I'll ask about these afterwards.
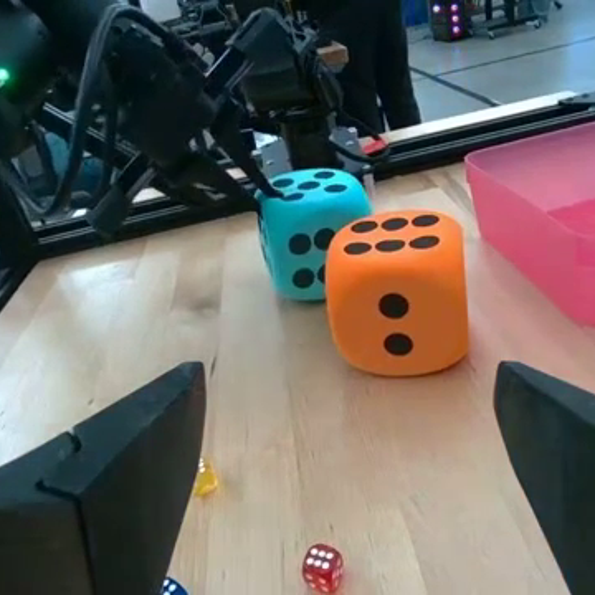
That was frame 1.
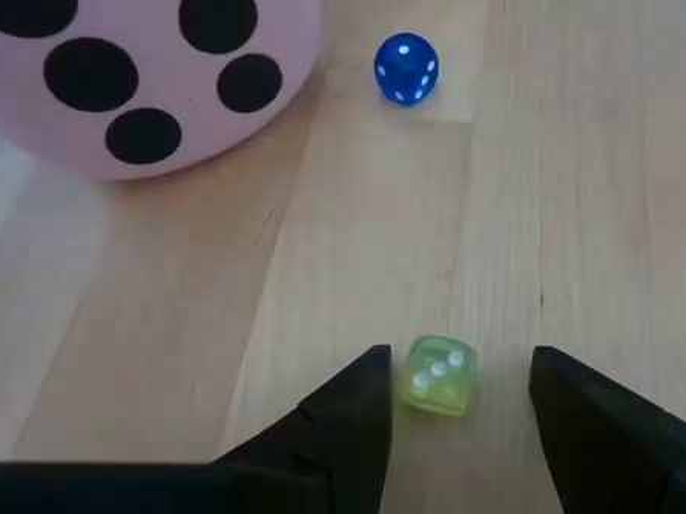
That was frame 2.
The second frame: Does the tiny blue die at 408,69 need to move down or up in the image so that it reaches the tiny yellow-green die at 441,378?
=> down
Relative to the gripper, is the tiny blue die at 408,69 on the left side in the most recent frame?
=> yep
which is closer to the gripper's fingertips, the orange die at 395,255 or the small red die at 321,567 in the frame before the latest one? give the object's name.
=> the small red die
